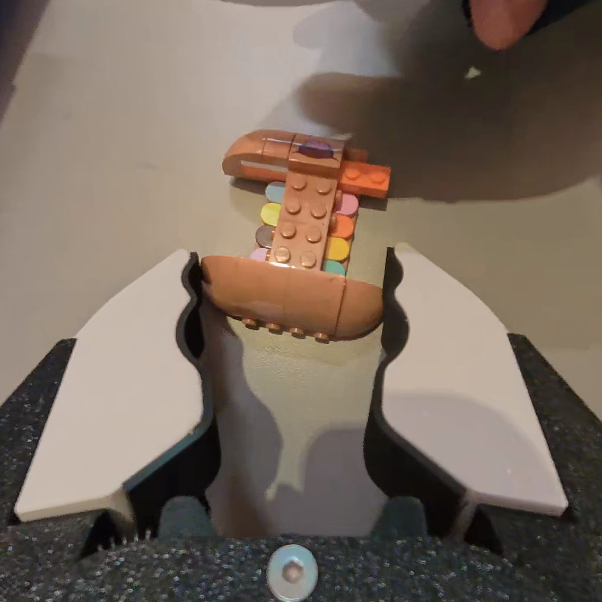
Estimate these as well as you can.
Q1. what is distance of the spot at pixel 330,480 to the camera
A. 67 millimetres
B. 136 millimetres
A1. B

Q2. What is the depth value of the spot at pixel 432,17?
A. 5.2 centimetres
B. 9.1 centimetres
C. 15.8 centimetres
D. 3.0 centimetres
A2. C

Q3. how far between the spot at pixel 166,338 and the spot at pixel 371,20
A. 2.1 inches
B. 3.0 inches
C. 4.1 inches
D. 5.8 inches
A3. D

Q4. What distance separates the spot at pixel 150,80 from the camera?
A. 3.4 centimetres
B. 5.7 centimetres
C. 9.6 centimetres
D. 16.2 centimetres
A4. D

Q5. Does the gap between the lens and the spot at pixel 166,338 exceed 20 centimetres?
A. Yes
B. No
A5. B

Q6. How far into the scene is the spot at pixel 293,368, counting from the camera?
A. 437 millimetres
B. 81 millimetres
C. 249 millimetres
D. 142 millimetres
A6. D

